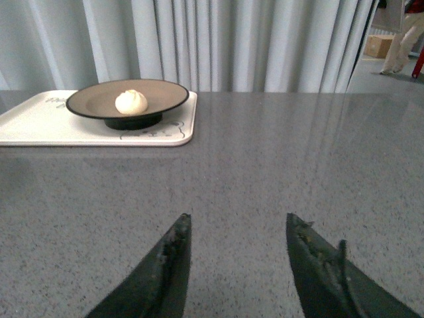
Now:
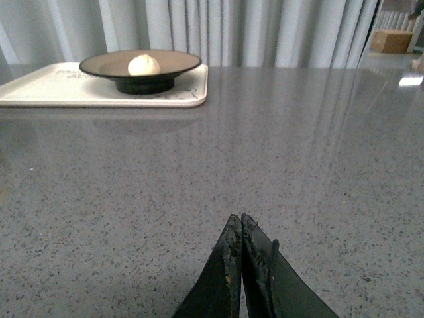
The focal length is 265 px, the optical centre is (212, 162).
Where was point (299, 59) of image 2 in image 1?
[289, 83]
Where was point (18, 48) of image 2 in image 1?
[8, 75]
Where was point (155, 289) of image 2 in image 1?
out of view
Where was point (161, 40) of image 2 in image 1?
[150, 67]
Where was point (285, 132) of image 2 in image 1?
[270, 176]
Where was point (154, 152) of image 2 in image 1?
[138, 204]
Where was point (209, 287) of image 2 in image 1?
on the gripper
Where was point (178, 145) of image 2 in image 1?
[163, 195]
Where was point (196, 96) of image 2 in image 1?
[183, 132]
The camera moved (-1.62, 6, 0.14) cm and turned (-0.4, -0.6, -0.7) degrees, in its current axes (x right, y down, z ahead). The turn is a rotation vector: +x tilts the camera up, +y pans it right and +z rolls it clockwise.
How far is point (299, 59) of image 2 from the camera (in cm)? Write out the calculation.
Match in image 1: (289, 83)
Lens distortion: small
With the camera's turn undone = (289, 83) rotated by (0.4, 0.6, 0.7) degrees = (293, 82)
Shift in y = 82 − 59 = 23 px
Pixels from centre = 82 − 162 = -80 px
Depth = (focal length × move down − pixels from centre × move ahead) ÷ shift = (265 × 6 − (-80) × 0.14) ÷ 23 = (1590 − (-11.2)) ÷ 23 = 1601.2 ÷ 23 = 69.6 cm
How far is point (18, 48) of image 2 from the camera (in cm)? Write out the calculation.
Match in image 1: (8, 75)
Lens distortion: small
With the camera's turn undone = (8, 75) rotated by (0.4, 0.6, 0.7) degrees = (13, 71)
Shift in y = 71 − 48 = 23 px
Pixels from centre = 71 − 162 = -91 px
Depth = (focal length × move down − pixels from centre × move ahead) ÷ shift = (265 × 6 − (-91) × 0.14) ÷ 23 = (1590 − (-12.74)) ÷ 23 = 1602.74 ÷ 23 = 69.7 cm
